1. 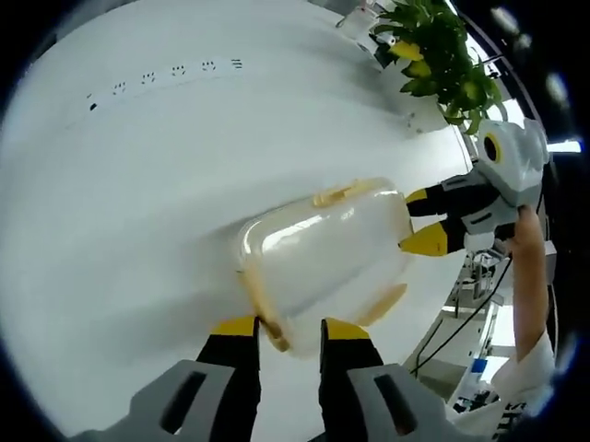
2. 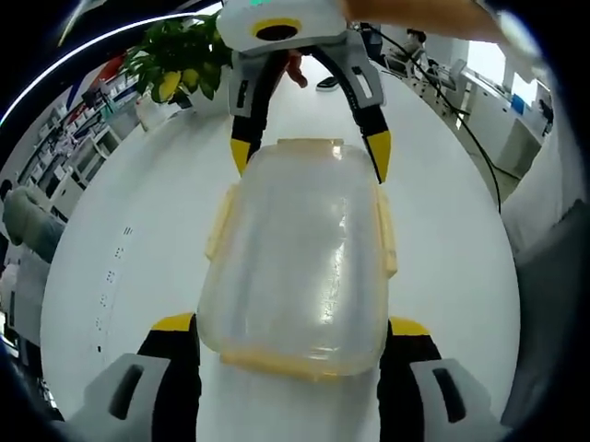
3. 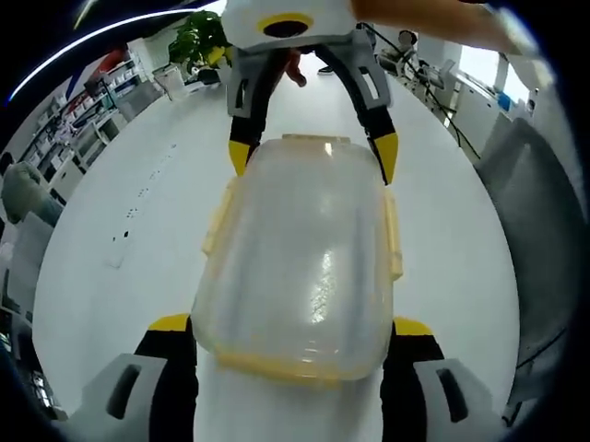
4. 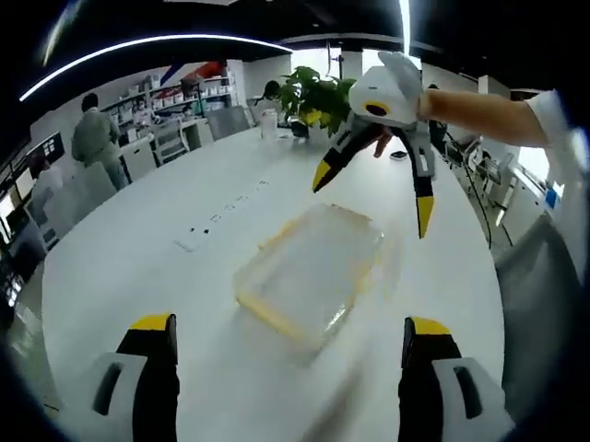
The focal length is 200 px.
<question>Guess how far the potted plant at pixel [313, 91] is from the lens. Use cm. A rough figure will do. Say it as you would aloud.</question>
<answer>fifty-one centimetres</answer>
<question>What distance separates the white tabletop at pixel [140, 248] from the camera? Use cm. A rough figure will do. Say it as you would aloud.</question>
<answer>thirty-one centimetres</answer>
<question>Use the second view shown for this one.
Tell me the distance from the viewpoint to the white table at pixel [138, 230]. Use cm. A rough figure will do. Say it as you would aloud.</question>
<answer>twenty-four centimetres</answer>
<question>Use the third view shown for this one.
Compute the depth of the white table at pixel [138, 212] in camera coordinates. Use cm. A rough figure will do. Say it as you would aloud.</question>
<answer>twenty-four centimetres</answer>
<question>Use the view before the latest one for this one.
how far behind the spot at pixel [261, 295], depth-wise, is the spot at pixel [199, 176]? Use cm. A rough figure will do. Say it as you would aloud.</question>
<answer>sixteen centimetres</answer>
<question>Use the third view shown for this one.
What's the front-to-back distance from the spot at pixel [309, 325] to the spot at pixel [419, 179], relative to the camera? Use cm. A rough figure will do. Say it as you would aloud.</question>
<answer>fourteen centimetres</answer>
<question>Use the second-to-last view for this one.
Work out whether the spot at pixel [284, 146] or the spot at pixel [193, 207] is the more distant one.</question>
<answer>the spot at pixel [193, 207]</answer>
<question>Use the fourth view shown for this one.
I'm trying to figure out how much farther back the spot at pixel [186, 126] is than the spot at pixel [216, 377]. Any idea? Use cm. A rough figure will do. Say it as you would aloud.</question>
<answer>two hundred twelve centimetres</answer>
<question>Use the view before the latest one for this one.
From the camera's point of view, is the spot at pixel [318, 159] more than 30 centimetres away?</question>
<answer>nope</answer>
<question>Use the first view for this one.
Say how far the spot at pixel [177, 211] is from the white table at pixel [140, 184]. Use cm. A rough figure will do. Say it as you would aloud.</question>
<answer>five centimetres</answer>
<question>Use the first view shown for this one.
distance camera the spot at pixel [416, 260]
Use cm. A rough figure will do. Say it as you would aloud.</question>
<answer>thirty-two centimetres</answer>
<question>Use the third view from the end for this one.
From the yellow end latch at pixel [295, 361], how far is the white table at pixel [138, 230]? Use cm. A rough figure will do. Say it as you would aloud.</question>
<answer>thirty centimetres</answer>
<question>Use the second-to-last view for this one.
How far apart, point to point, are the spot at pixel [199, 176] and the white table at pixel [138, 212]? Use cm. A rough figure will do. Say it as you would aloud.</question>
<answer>twelve centimetres</answer>
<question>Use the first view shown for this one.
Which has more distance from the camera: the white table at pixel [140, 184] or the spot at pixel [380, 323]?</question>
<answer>the spot at pixel [380, 323]</answer>
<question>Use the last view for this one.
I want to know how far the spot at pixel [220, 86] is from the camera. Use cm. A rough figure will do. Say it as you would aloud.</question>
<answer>four hundred seventy-four centimetres</answer>
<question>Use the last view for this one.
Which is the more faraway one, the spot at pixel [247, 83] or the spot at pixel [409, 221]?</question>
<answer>the spot at pixel [247, 83]</answer>
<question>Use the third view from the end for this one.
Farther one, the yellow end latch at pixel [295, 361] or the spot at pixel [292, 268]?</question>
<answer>the spot at pixel [292, 268]</answer>
